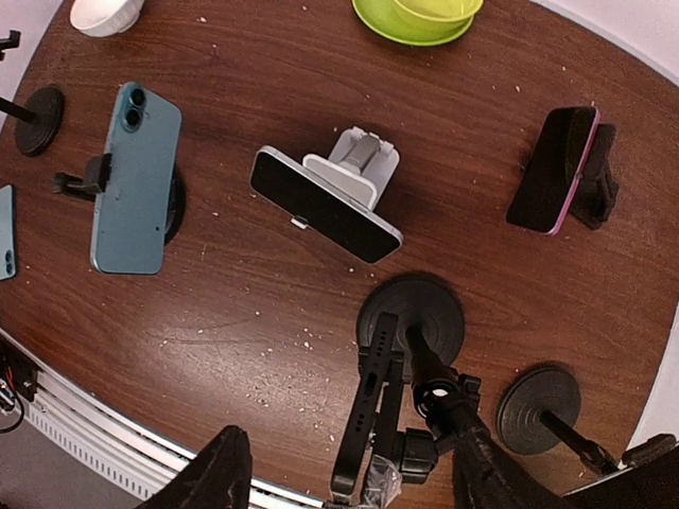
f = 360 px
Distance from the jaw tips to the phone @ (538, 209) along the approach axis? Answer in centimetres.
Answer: 23.8
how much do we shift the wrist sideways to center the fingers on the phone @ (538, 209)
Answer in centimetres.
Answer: right 18.3
